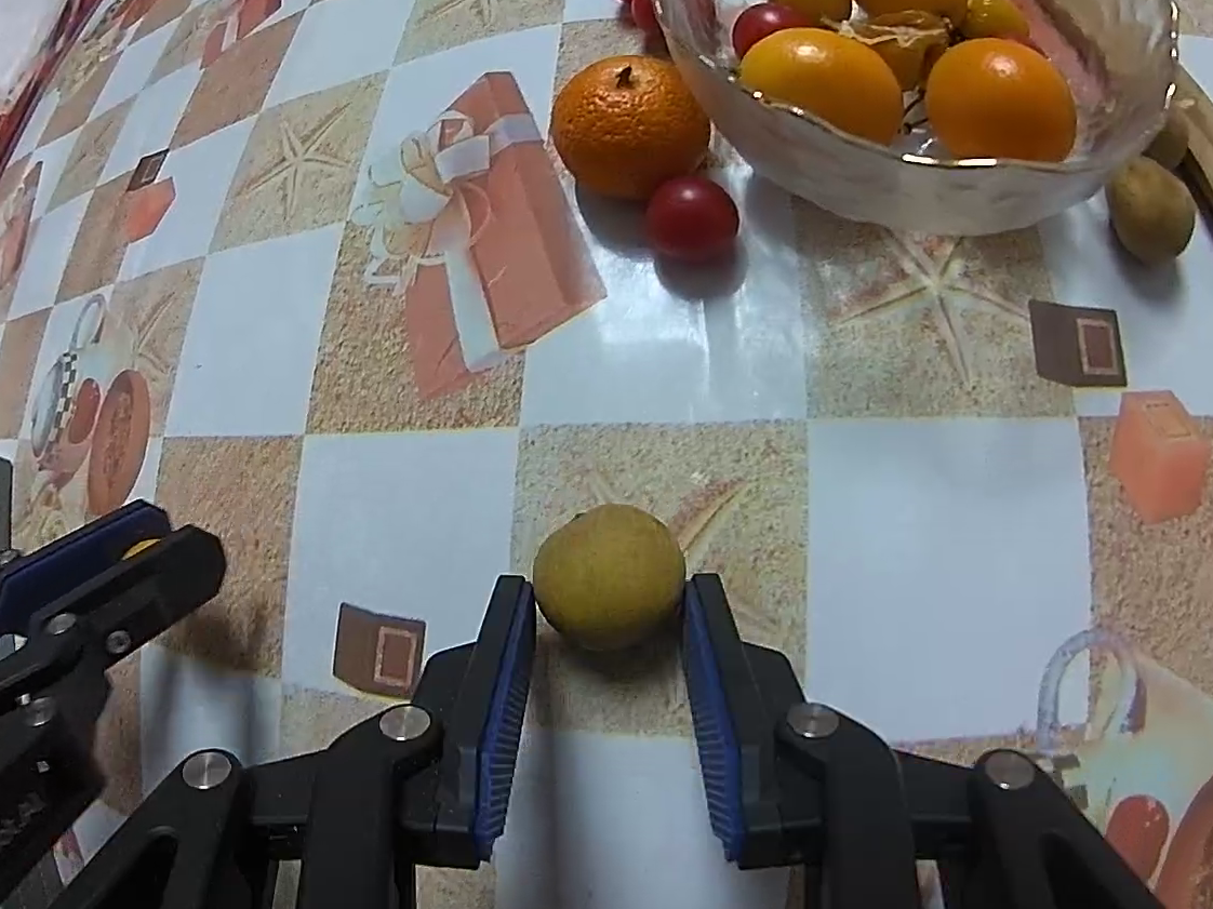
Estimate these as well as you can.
The real width of the red cherry tomato is roughly 2.1 centimeters.
The real width of the dull yellow-green round fruit is roughly 2.7 centimeters.
Of the dull yellow-green round fruit and the red cherry tomato, the camera is closer to the dull yellow-green round fruit.
Relative to the camera, the large orange mandarin sits at a depth of 13.4 centimeters.
